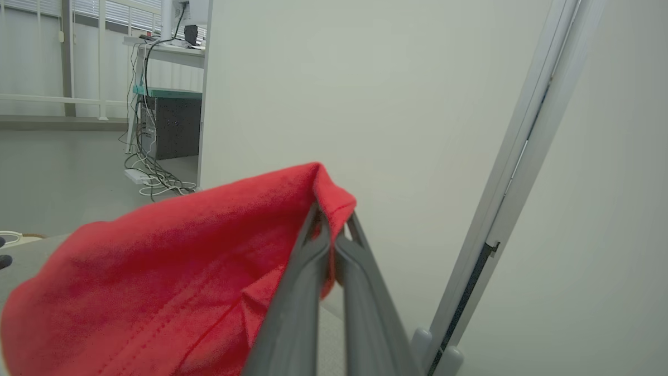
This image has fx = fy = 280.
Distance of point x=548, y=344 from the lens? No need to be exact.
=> 0.47 m
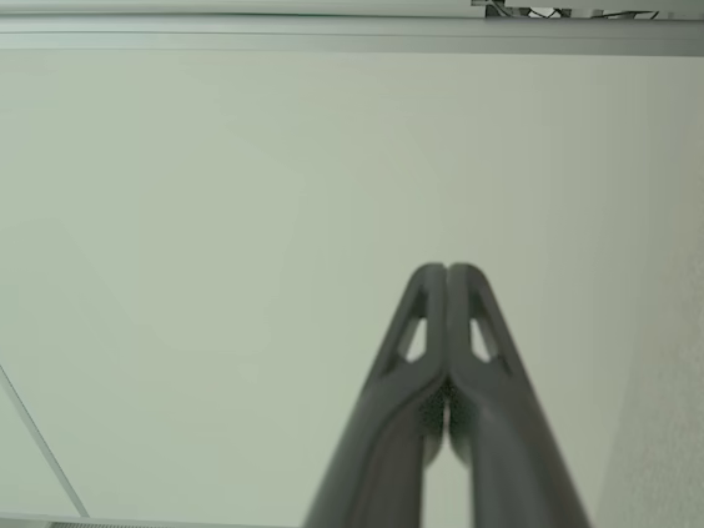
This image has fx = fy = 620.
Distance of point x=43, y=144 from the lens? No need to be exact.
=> 0.78 m
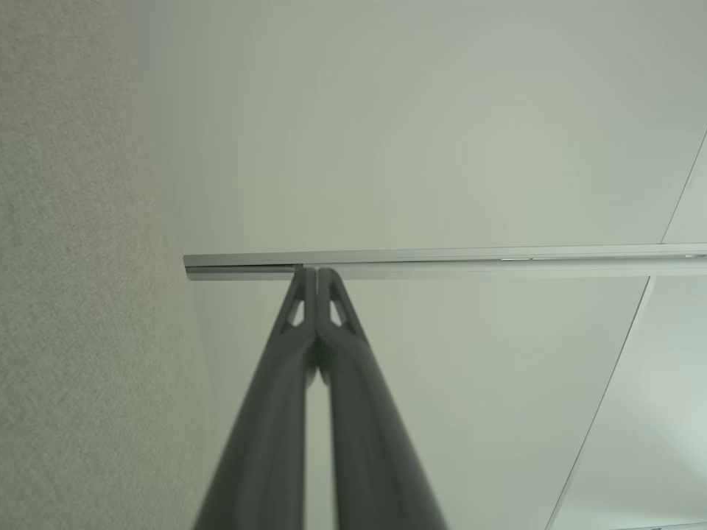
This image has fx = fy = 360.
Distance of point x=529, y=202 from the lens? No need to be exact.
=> 0.70 m
